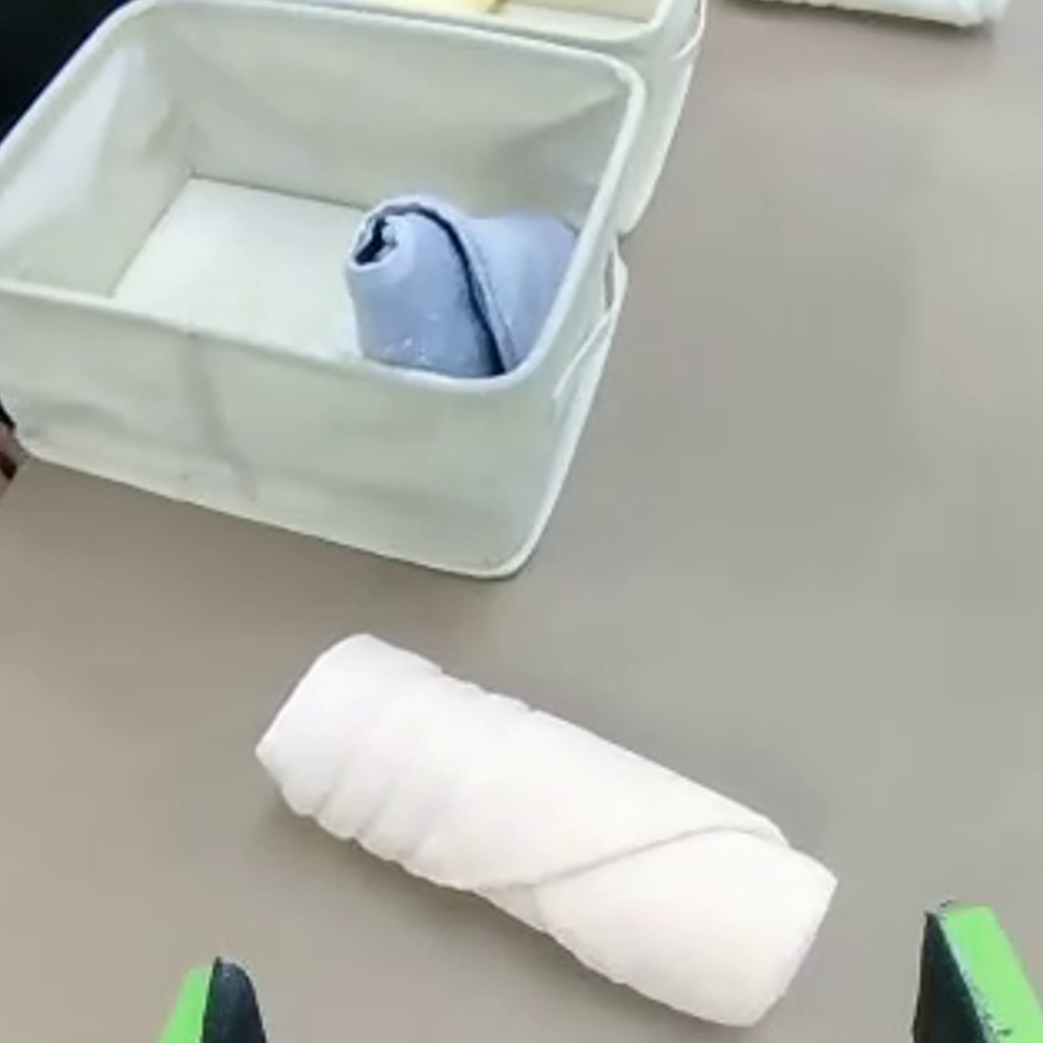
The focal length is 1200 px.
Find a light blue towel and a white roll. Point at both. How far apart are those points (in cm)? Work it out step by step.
Light blue towel: at (450, 287), depth ≈ 45.2 cm
White roll: at (486, 795), depth ≈ 44.3 cm
Offset across the image ≈ 19.4 cm
Depth offset = 45.2 - 44.3 = 0.9 cm
Distance = √(offset across the image² + depth offset²) = √(19.4² + 0.9²) = 19.4 cm
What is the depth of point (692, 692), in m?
0.539
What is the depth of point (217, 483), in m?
0.550
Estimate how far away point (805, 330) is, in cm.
62.7
